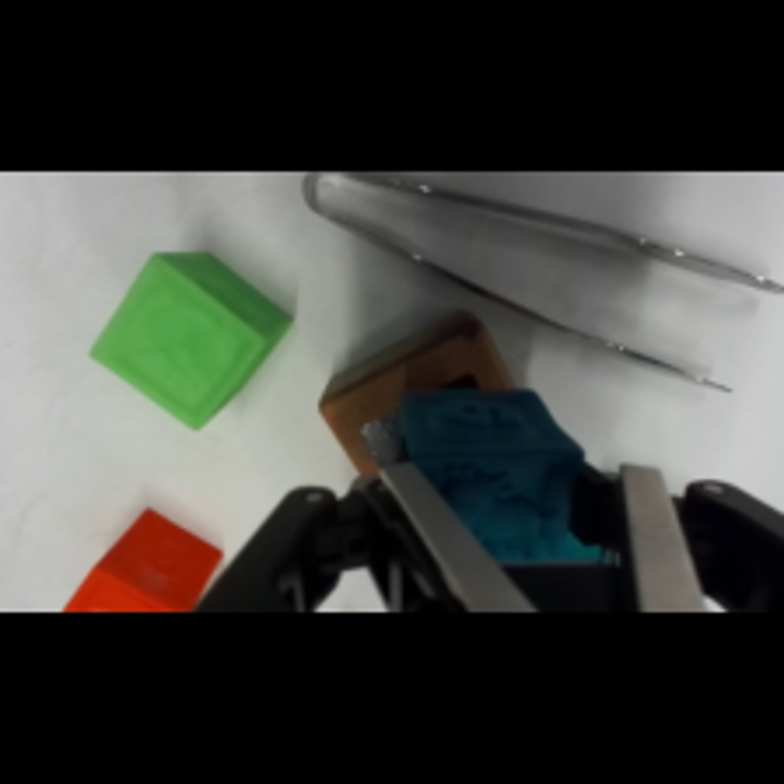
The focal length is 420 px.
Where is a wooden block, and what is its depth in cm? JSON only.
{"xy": [456, 351], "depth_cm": 18.7}
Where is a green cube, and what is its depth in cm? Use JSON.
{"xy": [190, 334], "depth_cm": 17.6}
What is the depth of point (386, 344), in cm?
22.6
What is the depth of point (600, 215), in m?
0.206
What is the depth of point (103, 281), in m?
0.218
